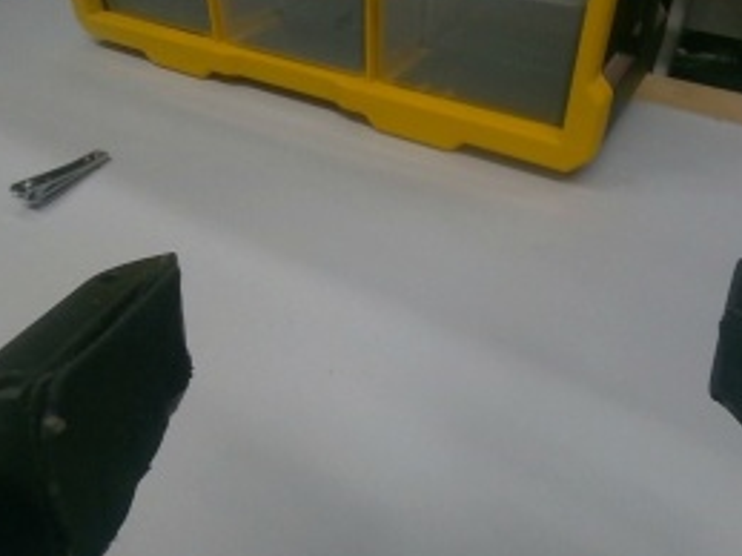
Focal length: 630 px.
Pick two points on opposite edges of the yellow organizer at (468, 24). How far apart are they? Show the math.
Actual span ≈ 37.7 cm
Opposite edges: (107, 41), (657, 41)
Apparent span = 657 − 107 = 550 px
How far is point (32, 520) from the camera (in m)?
0.06
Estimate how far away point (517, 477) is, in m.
0.20
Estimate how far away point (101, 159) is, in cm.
34.3
